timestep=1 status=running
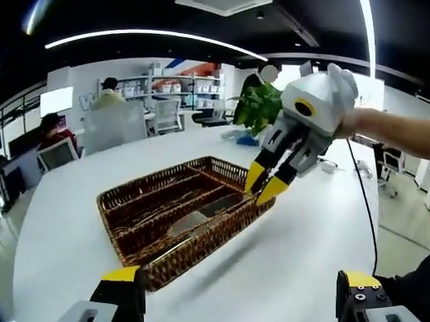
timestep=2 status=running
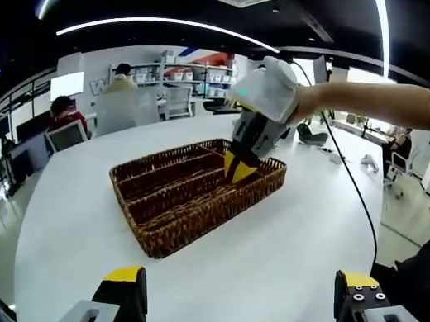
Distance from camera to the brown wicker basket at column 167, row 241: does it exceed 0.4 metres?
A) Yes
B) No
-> B
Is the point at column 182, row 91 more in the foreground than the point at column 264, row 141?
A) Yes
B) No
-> B
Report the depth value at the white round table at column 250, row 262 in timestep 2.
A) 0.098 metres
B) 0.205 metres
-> B
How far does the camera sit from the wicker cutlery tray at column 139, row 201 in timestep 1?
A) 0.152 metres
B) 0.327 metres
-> B
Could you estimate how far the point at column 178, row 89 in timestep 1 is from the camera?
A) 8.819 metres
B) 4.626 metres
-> B
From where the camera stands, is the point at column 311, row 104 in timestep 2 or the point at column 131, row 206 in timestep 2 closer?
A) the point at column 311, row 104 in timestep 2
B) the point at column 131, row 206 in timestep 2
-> A
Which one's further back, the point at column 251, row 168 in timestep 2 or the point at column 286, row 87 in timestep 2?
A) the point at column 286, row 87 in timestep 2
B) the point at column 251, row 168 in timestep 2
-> B
